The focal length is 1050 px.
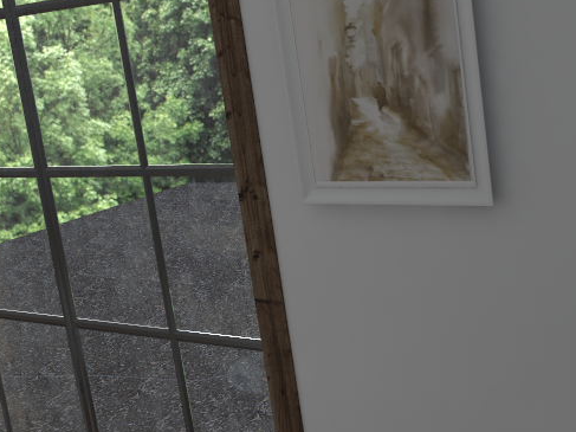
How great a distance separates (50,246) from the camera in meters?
2.94

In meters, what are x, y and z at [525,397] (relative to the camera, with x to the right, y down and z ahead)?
(0.44, 0.34, 1.92)

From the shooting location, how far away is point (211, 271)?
8.43 feet

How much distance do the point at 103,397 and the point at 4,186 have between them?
66 centimetres

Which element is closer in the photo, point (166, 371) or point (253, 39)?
point (253, 39)

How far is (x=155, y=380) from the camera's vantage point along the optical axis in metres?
2.81

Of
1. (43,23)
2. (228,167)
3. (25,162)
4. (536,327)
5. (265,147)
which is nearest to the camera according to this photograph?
(536,327)

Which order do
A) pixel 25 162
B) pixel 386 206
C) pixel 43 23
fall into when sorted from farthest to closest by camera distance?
pixel 25 162 > pixel 43 23 > pixel 386 206

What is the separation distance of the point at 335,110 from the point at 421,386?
0.57 meters

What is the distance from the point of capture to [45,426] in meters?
3.19

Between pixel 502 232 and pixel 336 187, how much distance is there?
0.36 m

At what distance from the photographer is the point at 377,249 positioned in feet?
6.72

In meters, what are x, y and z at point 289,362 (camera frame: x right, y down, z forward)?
(0.00, 0.32, 2.27)

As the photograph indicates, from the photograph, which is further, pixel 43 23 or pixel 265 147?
pixel 43 23

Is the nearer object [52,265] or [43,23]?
[43,23]

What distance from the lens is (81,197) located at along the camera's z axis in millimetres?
2811

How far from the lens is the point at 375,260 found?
206cm

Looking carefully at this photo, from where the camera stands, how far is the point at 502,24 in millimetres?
1761

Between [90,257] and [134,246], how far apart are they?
0.19 metres

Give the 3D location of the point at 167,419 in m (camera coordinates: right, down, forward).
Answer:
(-0.32, 0.54, 2.82)

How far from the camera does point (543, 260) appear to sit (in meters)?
1.82

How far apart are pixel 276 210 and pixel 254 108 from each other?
0.22 meters

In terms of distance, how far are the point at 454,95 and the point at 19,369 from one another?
6.17 ft
